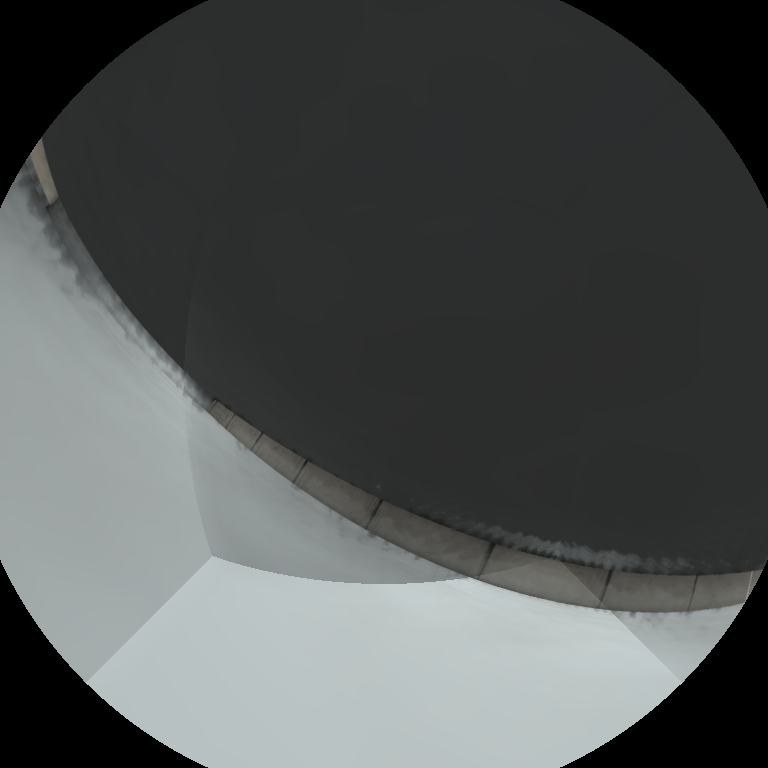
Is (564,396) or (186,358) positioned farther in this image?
(186,358)

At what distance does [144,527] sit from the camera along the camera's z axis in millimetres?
82

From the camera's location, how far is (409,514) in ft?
3.673

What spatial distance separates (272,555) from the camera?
0.188 metres

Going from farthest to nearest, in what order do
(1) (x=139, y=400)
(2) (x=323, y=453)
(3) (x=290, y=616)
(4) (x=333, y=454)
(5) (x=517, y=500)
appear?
(2) (x=323, y=453)
(4) (x=333, y=454)
(1) (x=139, y=400)
(5) (x=517, y=500)
(3) (x=290, y=616)

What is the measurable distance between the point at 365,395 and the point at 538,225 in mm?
199

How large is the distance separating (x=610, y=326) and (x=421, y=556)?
1204mm

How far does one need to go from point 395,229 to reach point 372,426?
24.1 centimetres

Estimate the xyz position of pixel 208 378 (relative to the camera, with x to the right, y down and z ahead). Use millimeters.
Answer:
(-825, -26, 1001)

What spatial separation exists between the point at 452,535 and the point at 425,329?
114.5 cm

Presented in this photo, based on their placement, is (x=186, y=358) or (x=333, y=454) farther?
(x=186, y=358)

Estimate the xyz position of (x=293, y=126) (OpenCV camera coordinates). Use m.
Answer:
(-0.037, -0.106, 0.061)

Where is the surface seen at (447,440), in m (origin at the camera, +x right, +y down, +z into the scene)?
(0.060, 0.053, 0.231)

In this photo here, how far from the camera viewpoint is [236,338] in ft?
0.990

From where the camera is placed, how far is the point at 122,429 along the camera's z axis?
0.529 feet

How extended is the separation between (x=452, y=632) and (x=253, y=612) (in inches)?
8.36

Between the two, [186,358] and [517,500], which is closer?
[517,500]

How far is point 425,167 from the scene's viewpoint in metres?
0.064

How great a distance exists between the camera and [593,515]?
0.212 meters

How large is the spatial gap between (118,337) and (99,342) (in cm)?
74.5

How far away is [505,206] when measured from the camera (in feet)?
0.205

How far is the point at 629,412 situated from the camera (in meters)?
0.092

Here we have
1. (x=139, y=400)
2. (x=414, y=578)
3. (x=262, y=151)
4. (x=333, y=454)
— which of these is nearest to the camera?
(x=262, y=151)
